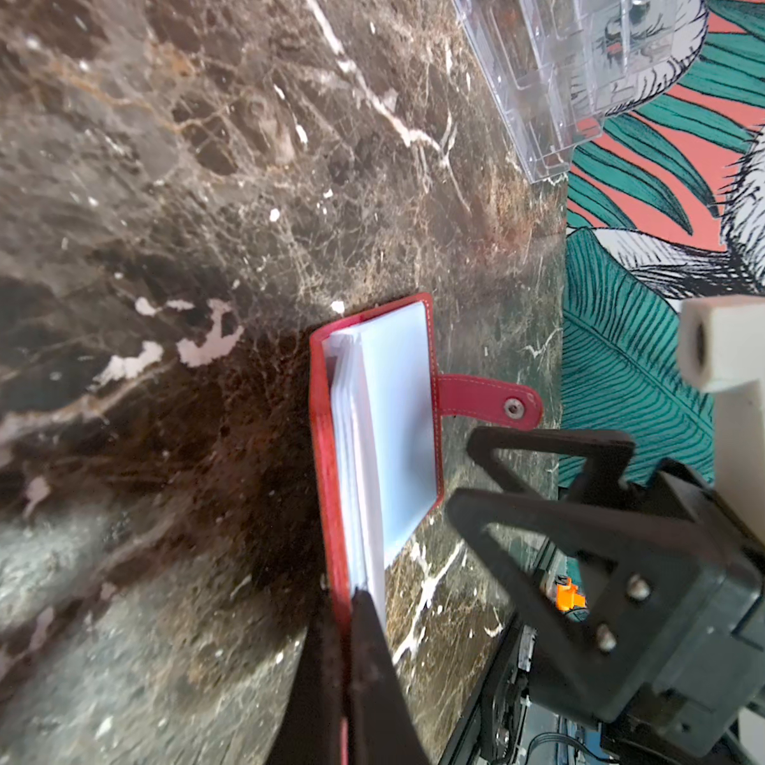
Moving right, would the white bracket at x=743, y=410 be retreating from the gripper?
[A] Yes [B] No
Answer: [A] Yes
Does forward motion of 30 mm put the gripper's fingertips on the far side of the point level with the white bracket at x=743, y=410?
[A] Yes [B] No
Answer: [B] No
